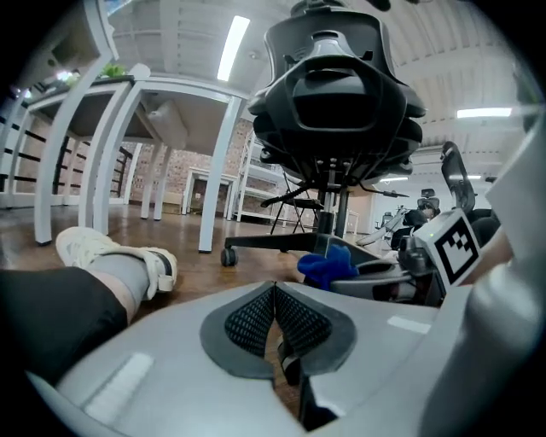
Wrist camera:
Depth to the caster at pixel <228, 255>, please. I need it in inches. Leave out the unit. 16.1
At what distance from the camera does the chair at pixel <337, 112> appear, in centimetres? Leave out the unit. 18.0
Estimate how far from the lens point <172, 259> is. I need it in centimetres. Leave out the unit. 23.8
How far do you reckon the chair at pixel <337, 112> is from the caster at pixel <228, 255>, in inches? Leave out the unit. 18.7
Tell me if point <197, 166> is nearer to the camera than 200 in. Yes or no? Yes.
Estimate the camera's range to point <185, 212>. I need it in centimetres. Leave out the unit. 181.8
